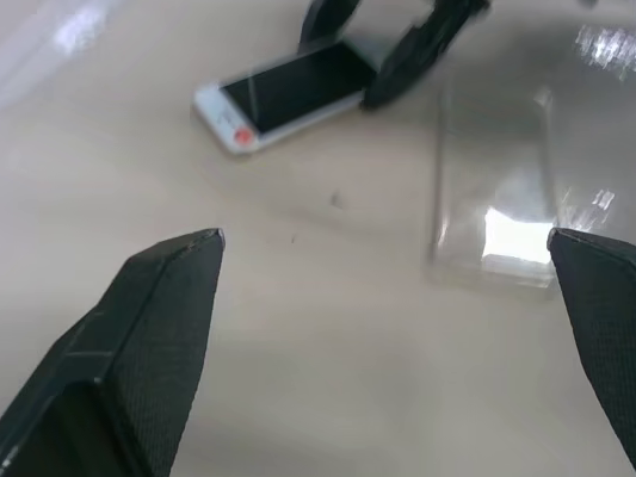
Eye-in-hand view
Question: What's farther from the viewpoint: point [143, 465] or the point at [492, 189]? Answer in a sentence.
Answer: Seen from the camera, of point [143, 465] and the point at [492, 189] the further one is the point at [492, 189].

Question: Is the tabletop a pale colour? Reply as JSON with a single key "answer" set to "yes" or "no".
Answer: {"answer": "yes"}

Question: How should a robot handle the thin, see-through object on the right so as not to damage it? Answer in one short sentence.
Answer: Grip it lightly by its edges so that it doesn't bend or crack.

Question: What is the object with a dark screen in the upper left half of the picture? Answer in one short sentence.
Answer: It is a white smartphone lying face up.

